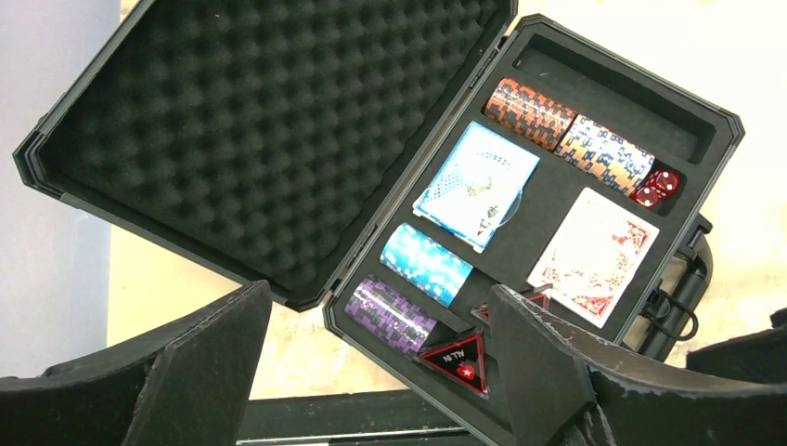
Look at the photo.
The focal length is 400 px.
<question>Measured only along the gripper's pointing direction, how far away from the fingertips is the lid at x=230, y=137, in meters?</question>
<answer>0.150m</answer>
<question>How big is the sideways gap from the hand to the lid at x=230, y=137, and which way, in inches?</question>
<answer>Left 4.3in</answer>
